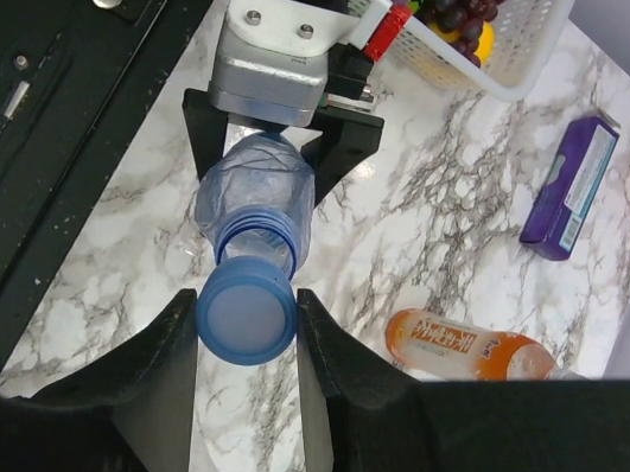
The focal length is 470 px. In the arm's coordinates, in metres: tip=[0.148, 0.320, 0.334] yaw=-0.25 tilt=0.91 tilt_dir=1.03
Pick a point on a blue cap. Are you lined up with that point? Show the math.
Blue cap: at (247, 303)
Where the gripper would land, going straight down: (248, 301)
Gap right in the picture ≈ -0.003 m
Gap up in the picture ≈ 0.001 m
Picture right, in the arm's axes = (cos(yaw), sin(yaw)) = (cos(-0.25), sin(-0.25)) = (0.969, -0.247)
Picture up, in the arm's axes = (-sin(yaw), cos(yaw)) = (0.247, 0.969)
Move = gap right × picture right + gap up × picture up = -0.003 × (0.969, -0.247) + 0.001 × (0.247, 0.969) = (-0.003, 0.002) m
New position = tip + move = (0.148, 0.320) + (-0.003, 0.002) = (0.145, 0.322) m
Distance to move = √((-0.003)² + 0.002²) = 0.004 m
Lined up (within 0.02 m)? 0.004 < 0.02, so yes
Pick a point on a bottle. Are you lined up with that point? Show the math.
Bottle: at (239, 216)
Where the gripper would land, going straight down: (248, 301)
Gap right in the picture ≈ 0.008 m
Gap up in the picture ≈ 0.029 m
Picture right, in the arm's axes = (cos(yaw), sin(yaw)) = (cos(-0.25), sin(-0.25)) = (0.969, -0.247)
Picture up, in the arm's axes = (-sin(yaw), cos(yaw)) = (0.247, 0.969)
Move = gap right × picture right + gap up × picture up = 0.008 × (0.969, -0.247) + 0.029 × (0.247, 0.969) = (0.015, 0.026) m
New position = tip + move = (0.148, 0.320) + (0.015, 0.026) = (0.163, 0.346) m
Distance to move = √(0.015² + 0.026²) = 0.030 m
Lined up (within 0.02 m)? 0.030 ≥ 0.02, so no
